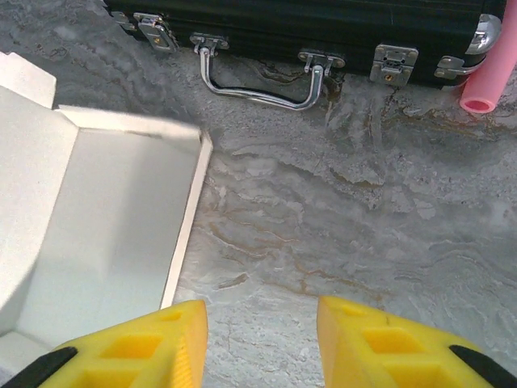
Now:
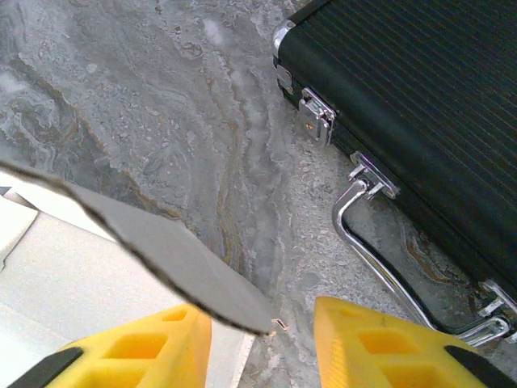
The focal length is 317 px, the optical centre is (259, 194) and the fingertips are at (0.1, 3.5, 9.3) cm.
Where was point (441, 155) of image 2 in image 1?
out of view
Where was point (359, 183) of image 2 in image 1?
[202, 50]
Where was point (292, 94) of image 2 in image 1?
[136, 29]
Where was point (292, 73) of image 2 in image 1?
[123, 11]
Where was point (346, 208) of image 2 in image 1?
[208, 75]
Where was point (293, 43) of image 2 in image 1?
out of view
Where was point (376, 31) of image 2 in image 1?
out of view
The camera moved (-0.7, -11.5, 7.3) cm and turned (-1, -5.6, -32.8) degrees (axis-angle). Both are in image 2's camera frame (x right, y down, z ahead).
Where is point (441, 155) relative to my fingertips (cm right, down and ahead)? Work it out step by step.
Same point in image 1: out of view, so can't triangulate
Depth: about 14.7 cm
Right of the camera = (x - centre x) * depth / focal length = (441 - 259) * 14.7 / 317 = 8.4 cm
Down from the camera = (y - centre y) * depth / focal length = (155 - 194) * 14.7 / 317 = -1.8 cm
From the fingertips = (right, down, depth) - fingertips = (8.4, -1.8, 14.7) - (0.1, 3.5, 9.3) = (8.3, -5.3, 5.4) cm
Is that point where the fingertips would close? no
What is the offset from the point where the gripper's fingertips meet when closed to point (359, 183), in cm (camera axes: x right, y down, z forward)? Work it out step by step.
Same point in image 1: (202, 50)
Lens distortion: small
With the camera's turn undone = (202, 50) rotated by (1, 5.6, 32.8) degrees = (320, 44)
Disparity in y = 44 - 183 = -139 px
Pixels from centre = 44 - 194 = -150 px
Depth = (focal length * move down - pixels from centre * move ahead) / disparity = (317 * (-11.5) - (-150) * 7.3) / (-139) = (-3645.5 - (-1095)) / (-139) = -2550.5 / (-139) = 18.3 cm
Right of the camera = (x - centre x) * depth / focal length = (359 - 259) * 18.3 / 317 = 5.8 cm
Down from the camera = (y - centre y) * depth / focal length = (183 - 194) * 18.3 / 317 = -0.6 cm
From the fingertips = (right, down, depth) - fingertips = (5.8, -0.6, 18.3) - (0.1, 3.5, 9.3) = (5.7, -4.1, 9.0) cm
Is that point where the fingertips would close? no
